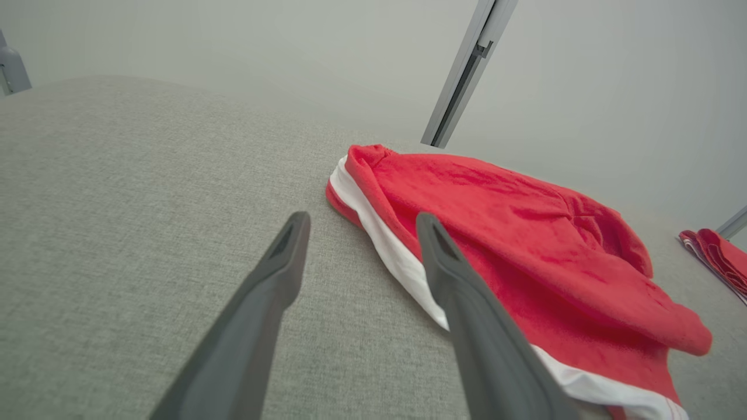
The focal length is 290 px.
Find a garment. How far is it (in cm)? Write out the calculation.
Location: (553, 249)
Opposite edges: (338, 165), (677, 349)
Size in pixels = √((677 − 338)² + (349 − 165)²) = 386 px
Physical size ≈ 25.1 cm
Distance = focal length × physical size ÷ size in pixels = 290 × 25.1 ÷ 386 = 18.9 cm
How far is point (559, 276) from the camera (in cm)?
17.4
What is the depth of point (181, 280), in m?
0.16
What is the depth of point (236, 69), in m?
0.62
